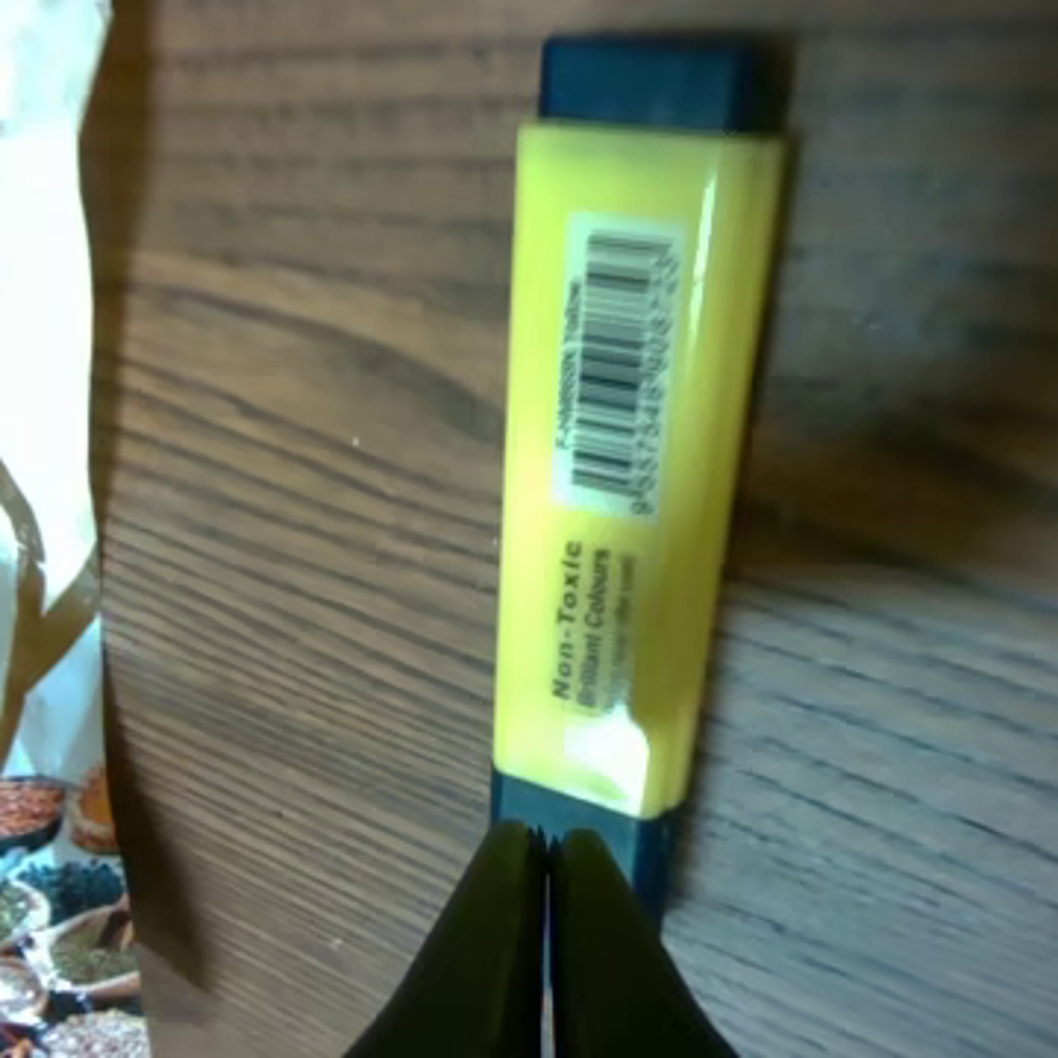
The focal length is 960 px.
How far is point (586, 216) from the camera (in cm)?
9.1
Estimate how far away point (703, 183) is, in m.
0.087
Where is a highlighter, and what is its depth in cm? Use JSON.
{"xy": [653, 157], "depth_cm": 8.8}
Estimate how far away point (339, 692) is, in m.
0.148
